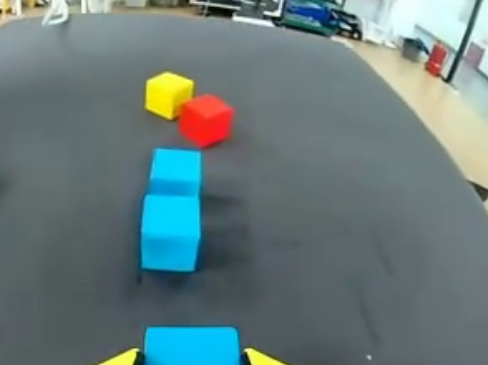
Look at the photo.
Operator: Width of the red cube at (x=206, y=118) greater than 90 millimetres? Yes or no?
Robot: No
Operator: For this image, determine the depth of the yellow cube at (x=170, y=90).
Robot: 28.5 centimetres from the camera.
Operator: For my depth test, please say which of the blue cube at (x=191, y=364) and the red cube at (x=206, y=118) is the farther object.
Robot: The red cube is the farther one.
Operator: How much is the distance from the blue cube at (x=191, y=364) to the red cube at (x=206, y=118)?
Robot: ~20.4 centimetres
